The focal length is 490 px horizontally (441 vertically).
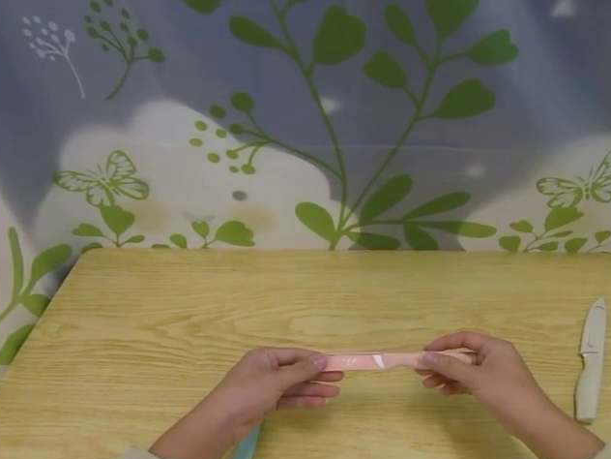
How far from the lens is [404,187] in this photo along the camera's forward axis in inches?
24.25

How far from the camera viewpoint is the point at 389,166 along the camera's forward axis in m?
0.590

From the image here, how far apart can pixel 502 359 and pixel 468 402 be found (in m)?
0.116

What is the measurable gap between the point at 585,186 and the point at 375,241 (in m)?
0.288

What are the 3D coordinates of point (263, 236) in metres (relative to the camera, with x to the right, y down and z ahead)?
(-0.057, 0.011, 0.716)

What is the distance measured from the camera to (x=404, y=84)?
0.502 meters

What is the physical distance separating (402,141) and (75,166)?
1.361 feet

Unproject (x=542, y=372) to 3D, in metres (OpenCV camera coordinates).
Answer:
(0.274, 0.183, 0.517)

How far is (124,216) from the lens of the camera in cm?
72.5

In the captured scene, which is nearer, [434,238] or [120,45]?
[120,45]

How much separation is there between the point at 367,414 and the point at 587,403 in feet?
0.775

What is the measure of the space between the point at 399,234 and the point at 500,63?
0.287 m

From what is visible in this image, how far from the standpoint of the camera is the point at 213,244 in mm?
742

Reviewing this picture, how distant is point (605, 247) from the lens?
2.196ft

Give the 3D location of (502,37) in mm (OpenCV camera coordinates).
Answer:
(190, -203, 466)

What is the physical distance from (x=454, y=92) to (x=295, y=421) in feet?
1.358

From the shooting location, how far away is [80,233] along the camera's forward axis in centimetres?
73.9

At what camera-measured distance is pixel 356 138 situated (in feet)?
1.857

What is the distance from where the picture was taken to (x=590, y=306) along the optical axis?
0.590 metres
